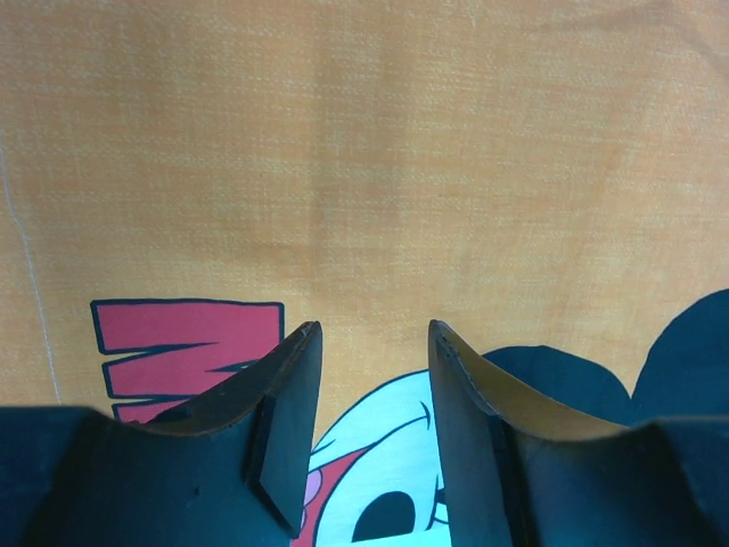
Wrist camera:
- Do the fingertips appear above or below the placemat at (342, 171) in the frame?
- below
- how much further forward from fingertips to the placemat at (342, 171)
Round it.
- 0.06 m
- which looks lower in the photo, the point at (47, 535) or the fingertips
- the point at (47, 535)
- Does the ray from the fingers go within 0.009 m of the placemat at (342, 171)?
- nope
